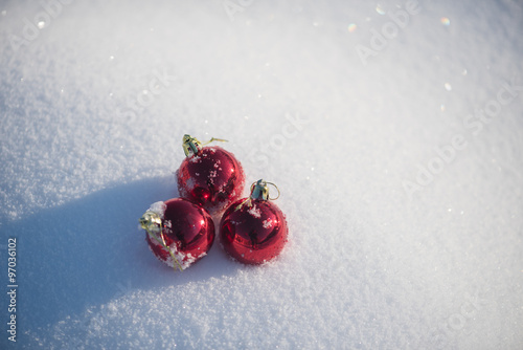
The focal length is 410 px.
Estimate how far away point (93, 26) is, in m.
0.435
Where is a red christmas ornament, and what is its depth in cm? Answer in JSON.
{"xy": [253, 227], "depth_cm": 30.0}
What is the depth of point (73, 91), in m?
0.391
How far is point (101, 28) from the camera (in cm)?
43.5
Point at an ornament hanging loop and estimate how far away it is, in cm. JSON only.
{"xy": [157, 231], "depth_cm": 28.9}
